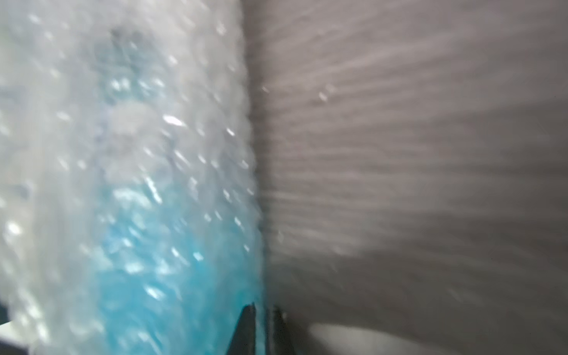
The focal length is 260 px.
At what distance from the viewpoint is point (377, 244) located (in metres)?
0.073

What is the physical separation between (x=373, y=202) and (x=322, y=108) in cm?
2.8

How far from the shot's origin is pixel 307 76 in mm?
76

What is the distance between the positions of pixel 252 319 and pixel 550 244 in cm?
7.5

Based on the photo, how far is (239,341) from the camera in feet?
0.244

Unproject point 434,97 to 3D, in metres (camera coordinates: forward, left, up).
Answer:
(0.058, -0.033, 0.017)

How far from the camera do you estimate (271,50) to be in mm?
79

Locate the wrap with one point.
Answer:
(165, 277)

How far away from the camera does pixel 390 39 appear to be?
61 mm

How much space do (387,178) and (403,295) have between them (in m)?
0.029

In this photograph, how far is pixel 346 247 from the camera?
0.079 m

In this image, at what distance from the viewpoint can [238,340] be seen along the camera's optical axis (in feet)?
0.246

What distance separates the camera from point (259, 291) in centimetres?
10.4

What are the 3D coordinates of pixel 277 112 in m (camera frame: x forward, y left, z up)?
(0.083, 0.003, 0.020)

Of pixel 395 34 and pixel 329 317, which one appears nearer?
pixel 395 34

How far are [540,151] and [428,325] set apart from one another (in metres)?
0.044
